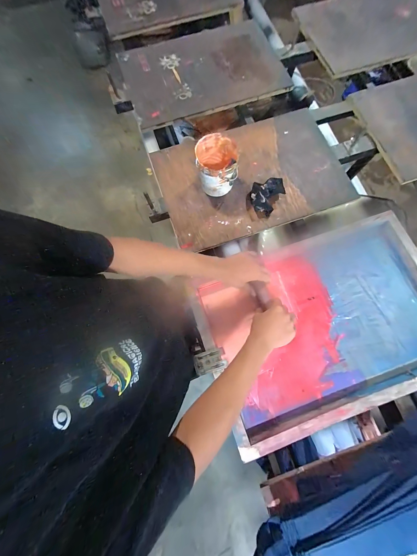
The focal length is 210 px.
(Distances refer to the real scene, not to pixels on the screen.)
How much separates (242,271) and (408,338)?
1.689ft

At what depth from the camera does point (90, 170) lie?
174.2cm

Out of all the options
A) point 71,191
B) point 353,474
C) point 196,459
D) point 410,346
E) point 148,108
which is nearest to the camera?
point 196,459

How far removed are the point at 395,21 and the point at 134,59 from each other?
1247 mm

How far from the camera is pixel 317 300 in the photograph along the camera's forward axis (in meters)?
0.60

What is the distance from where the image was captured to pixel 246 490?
1467mm

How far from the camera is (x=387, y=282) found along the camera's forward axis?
0.61m

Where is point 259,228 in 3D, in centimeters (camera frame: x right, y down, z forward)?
(16.0, -15.4, 66.3)

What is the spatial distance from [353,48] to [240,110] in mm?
771

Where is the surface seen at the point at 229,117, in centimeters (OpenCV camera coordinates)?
(17.3, -129.7, 170.2)

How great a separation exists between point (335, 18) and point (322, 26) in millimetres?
56

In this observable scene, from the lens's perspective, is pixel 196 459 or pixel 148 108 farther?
pixel 148 108

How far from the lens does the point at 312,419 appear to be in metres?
0.50

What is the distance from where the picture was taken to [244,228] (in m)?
0.67

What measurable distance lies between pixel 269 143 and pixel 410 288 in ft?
2.09

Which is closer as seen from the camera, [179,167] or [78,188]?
[179,167]

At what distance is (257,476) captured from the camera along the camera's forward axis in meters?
1.46

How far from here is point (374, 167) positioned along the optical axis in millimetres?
1755

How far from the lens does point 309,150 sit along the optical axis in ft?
2.49

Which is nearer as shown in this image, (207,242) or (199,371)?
(199,371)

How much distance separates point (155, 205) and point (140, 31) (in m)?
0.87

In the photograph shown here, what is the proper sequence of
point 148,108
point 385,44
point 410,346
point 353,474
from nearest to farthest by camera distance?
point 353,474
point 410,346
point 148,108
point 385,44

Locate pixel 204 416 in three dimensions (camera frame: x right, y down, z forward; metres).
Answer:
(-0.007, 0.231, 0.353)
